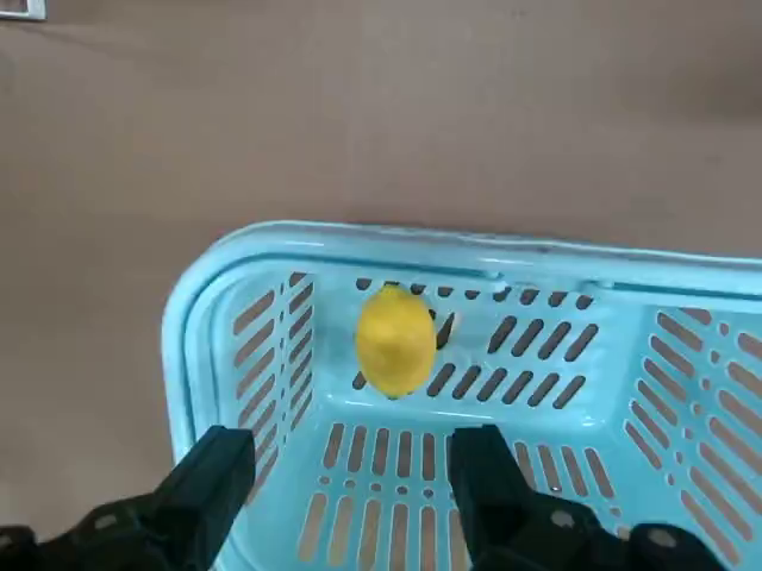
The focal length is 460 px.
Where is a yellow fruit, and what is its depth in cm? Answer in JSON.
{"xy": [395, 342], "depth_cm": 32.3}
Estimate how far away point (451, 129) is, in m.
0.329
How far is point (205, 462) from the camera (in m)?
0.113
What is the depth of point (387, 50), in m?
0.315
